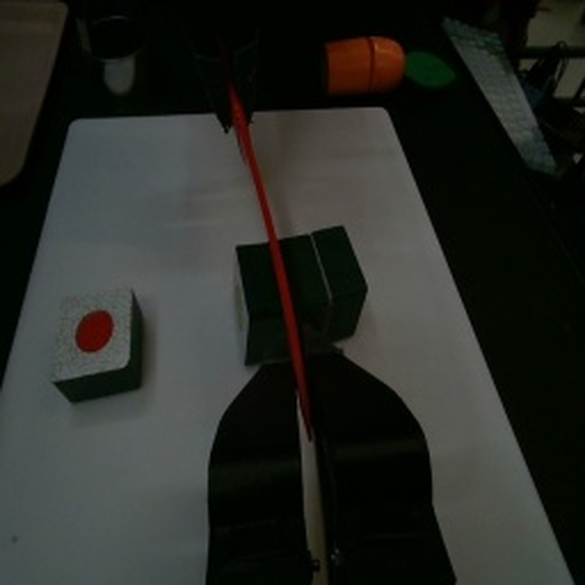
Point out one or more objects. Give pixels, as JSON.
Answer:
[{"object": "orange toy food", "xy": [366, 62]}]

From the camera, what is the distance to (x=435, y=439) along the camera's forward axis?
18.3 centimetres

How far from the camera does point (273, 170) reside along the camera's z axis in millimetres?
270

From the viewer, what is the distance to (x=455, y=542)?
0.524 ft

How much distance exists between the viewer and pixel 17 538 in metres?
0.152
